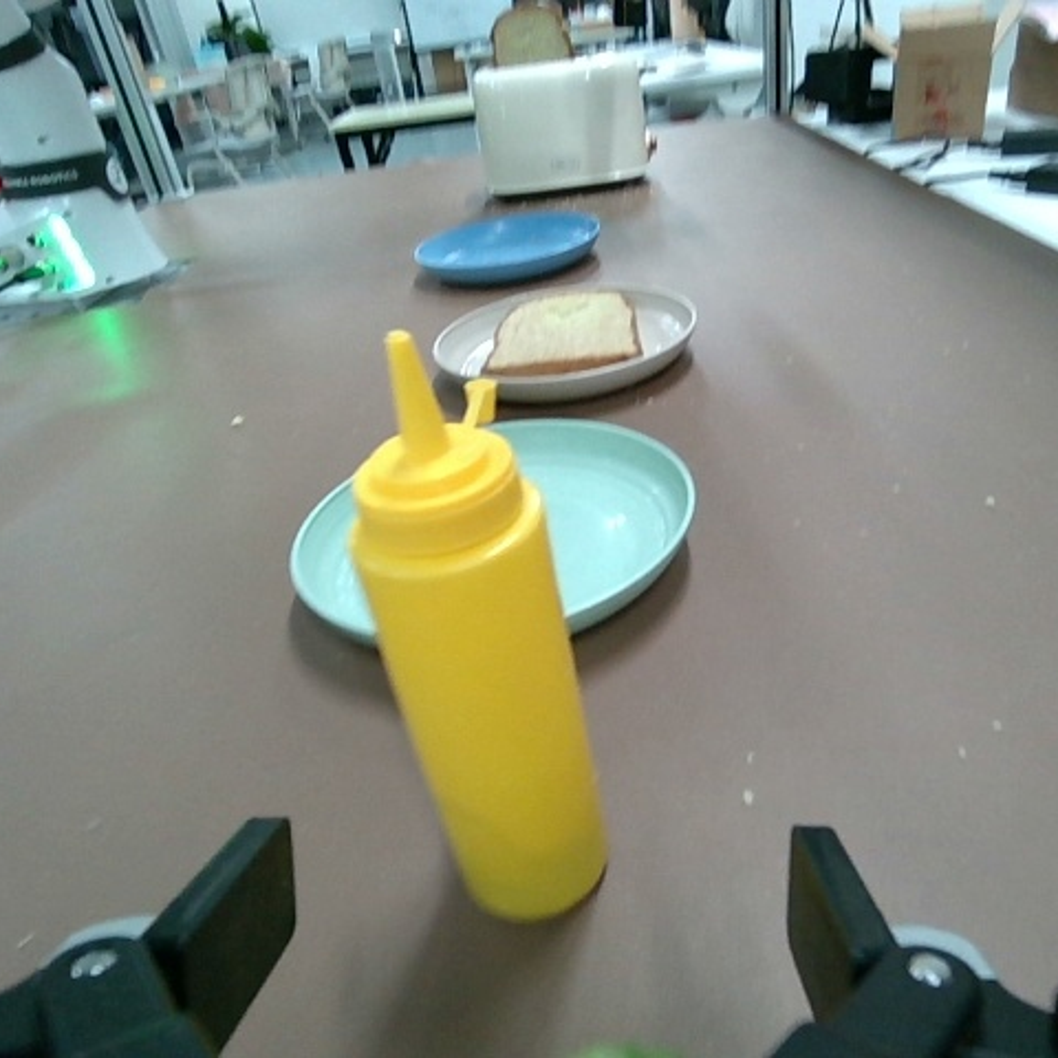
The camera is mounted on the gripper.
Q: Can the hand, opened 0.019 meters, get around the yellow squeeze bottle at [450, 545]? (yes/no)
A: no
